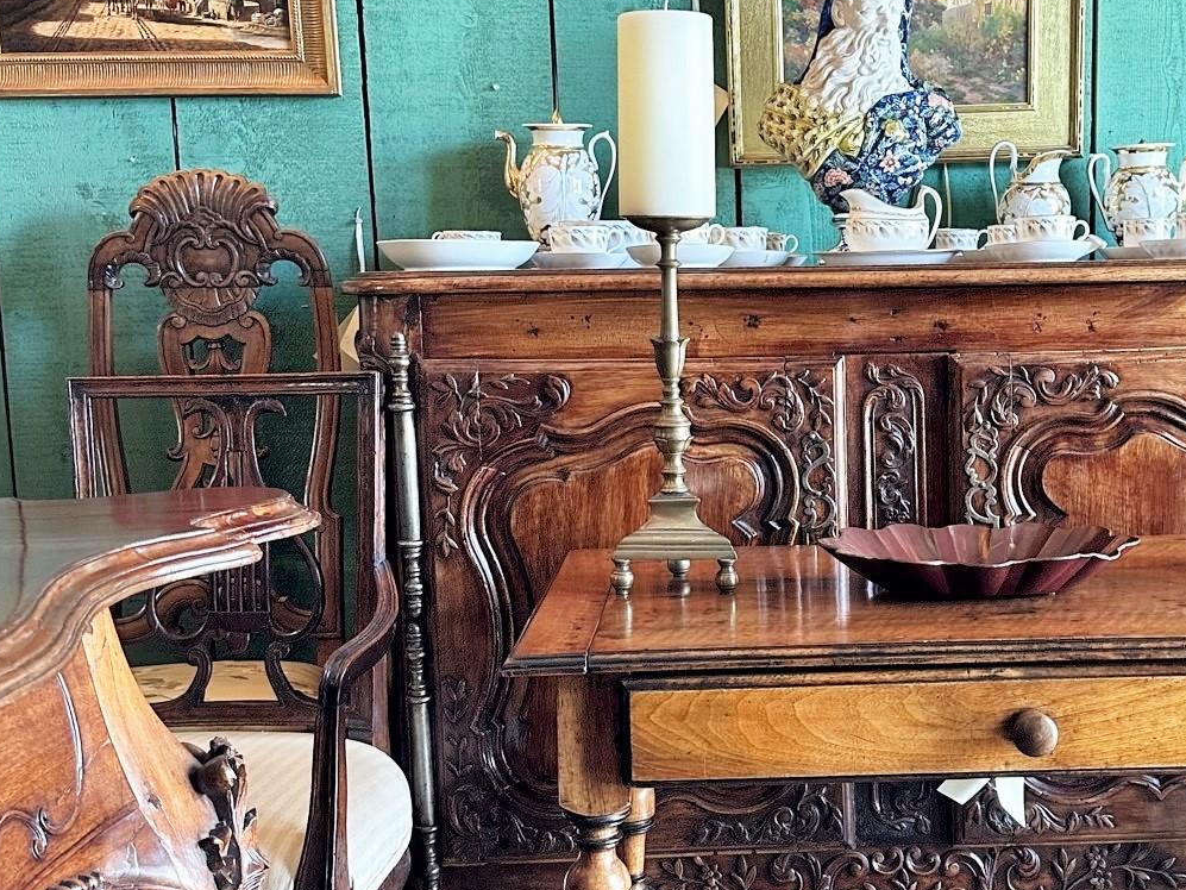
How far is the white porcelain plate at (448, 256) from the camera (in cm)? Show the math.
Edges: (378, 252), (536, 252)
True span ~ 26.6 cm
Apparent span = 536 - 378 = 158 px
Focal length ~ 1530 px
Depth = focal length * true span / apparent span = 1530 * 26.6 / 158 = 257.6 cm
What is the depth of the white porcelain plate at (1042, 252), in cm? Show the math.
Edges: (969, 255), (1099, 250)
True span ~ 21.6 cm
Apparent span = sqrt((1099 - 969)**2 + (255 - 250)**2) = 130 px
Depth = focal length * true span / apparent span = 1530 * 21.6 / 130 = 254.2 cm
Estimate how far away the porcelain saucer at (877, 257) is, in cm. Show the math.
Edges: (817, 259), (953, 258)
True span ~ 22.7 cm
Apparent span = sqrt((953 - 817)**2 + (259 - 258)**2) = 136 px
Depth = focal length * true span / apparent span = 1530 * 22.7 / 136 = 255.4 cm
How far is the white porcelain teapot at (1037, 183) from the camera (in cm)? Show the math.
Edges: (989, 153), (1073, 153)
True span ~ 15.0 cm
Apparent span = 1073 - 989 = 84 px
Depth = focal length * true span / apparent span = 1530 * 15.0 / 84 = 273.2 cm
